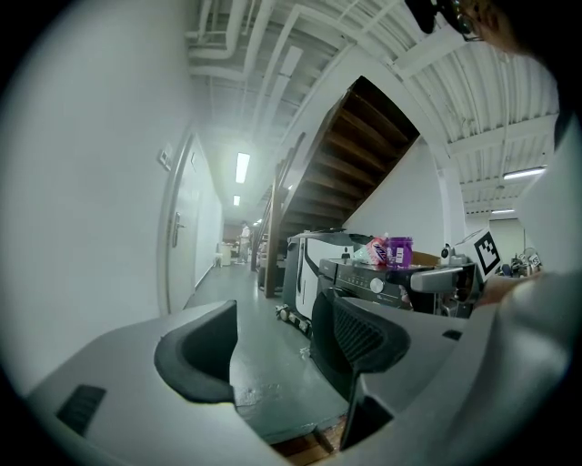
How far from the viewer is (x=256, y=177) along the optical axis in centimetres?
291.3

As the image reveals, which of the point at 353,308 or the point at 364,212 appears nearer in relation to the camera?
the point at 353,308

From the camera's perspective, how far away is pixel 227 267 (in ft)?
13.785

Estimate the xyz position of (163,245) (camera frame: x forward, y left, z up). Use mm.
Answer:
(907, 1037, -95)

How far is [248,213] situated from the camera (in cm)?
443.8

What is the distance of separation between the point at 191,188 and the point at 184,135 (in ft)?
2.129

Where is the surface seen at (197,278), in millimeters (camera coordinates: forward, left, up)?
(2102, 1590, -794)

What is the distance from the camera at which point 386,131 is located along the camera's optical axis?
1.267 m

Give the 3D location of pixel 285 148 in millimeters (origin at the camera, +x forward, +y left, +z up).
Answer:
(1909, 49, 1306)

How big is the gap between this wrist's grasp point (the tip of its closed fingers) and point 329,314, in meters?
0.794

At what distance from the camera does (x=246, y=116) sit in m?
1.366

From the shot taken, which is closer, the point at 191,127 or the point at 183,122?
the point at 183,122

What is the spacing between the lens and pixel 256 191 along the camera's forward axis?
3.606 m

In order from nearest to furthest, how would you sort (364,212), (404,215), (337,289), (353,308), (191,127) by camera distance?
(353,308)
(337,289)
(191,127)
(404,215)
(364,212)

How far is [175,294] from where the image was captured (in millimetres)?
1135

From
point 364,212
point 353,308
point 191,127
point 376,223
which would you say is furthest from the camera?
point 364,212

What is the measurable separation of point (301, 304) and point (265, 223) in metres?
2.069

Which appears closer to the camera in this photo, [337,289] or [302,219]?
[337,289]

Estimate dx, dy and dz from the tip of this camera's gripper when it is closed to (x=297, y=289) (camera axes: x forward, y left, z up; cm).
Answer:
(122.4, -8.8, -51.5)

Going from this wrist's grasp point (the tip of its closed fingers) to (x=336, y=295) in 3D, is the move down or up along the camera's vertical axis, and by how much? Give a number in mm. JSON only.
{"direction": "down", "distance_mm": 281}

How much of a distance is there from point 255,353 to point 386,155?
271.6 centimetres

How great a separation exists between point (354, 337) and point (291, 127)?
1975 millimetres

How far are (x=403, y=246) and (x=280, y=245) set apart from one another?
205.0cm

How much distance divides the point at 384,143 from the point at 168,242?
262.3 cm

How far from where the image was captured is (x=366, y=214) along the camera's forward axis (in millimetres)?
2063

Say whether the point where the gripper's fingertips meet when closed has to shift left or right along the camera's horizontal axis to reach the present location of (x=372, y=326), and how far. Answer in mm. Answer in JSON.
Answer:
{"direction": "right", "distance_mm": 32}

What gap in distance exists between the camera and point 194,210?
5.494 ft
